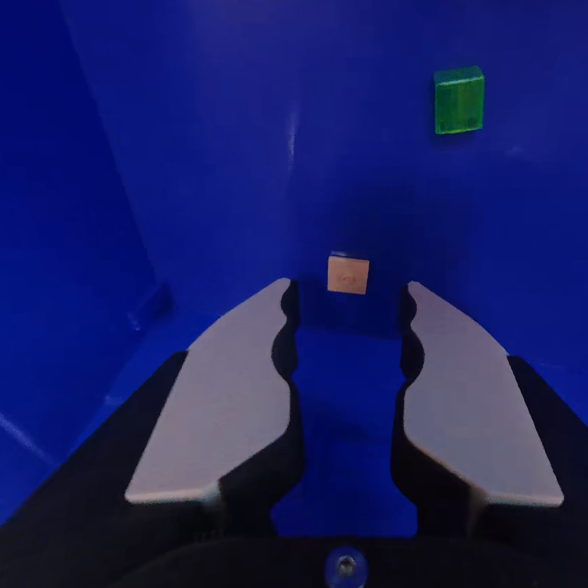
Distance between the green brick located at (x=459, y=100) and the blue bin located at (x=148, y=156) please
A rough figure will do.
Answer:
around 0.10 m
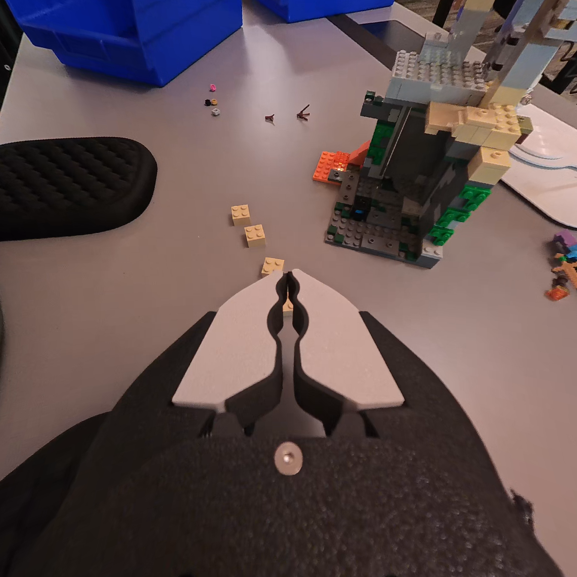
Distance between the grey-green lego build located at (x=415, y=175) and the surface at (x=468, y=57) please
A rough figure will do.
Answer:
around 0.38 m
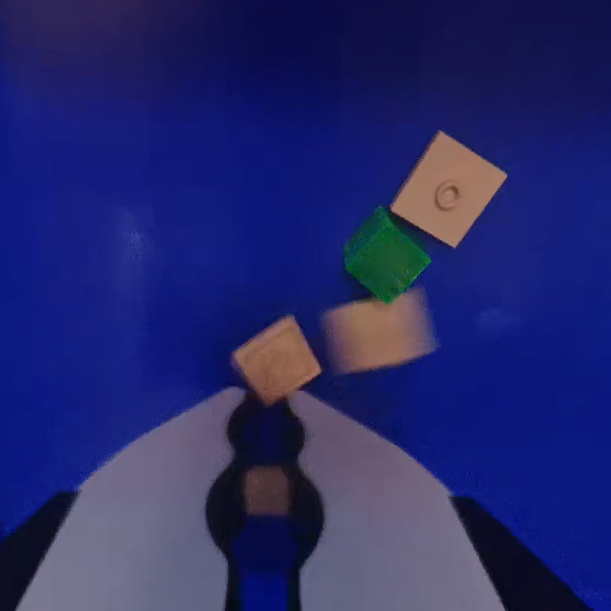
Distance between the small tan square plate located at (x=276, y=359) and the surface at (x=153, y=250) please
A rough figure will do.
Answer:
around 0.04 m
